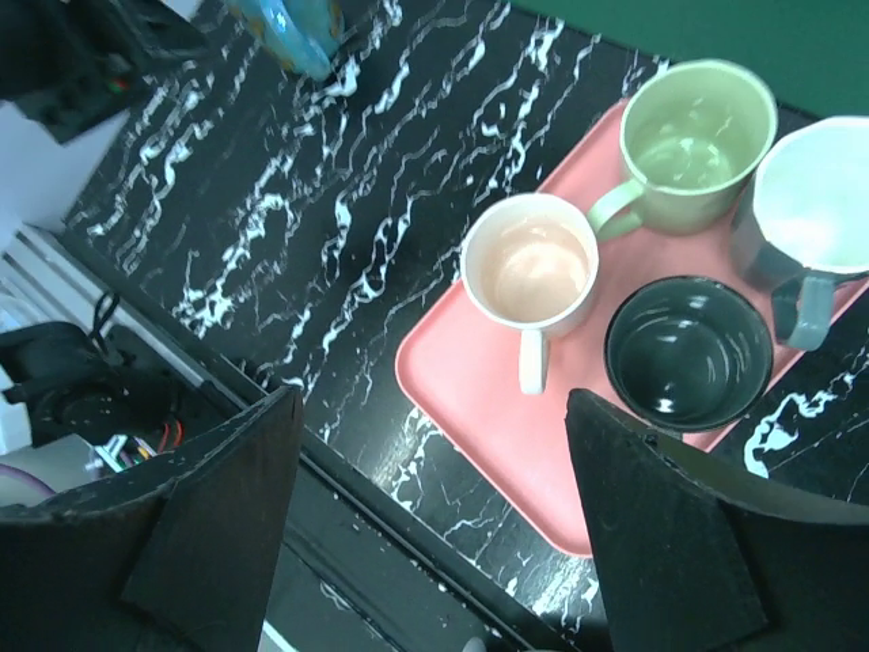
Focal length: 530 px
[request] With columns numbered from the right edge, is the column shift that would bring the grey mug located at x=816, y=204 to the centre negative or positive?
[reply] Positive.
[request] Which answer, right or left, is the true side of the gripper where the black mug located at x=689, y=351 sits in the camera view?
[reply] Right.
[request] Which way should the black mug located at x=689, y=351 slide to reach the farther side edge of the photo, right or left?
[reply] Left.
